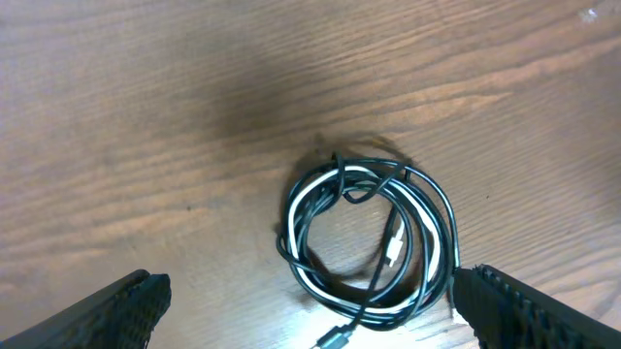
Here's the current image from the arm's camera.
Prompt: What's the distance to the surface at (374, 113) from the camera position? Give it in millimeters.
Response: Depth: 275 mm.

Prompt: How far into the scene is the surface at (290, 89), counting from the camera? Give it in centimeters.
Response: 27.7 cm from the camera.

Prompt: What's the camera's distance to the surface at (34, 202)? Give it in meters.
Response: Its depth is about 0.258 m.

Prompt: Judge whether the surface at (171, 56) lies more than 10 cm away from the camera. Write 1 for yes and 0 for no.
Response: 1

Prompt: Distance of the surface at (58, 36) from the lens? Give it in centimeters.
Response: The camera is 27.9 cm from the surface at (58, 36).

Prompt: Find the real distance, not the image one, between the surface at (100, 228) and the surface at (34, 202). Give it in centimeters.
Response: I get 6.0 cm.

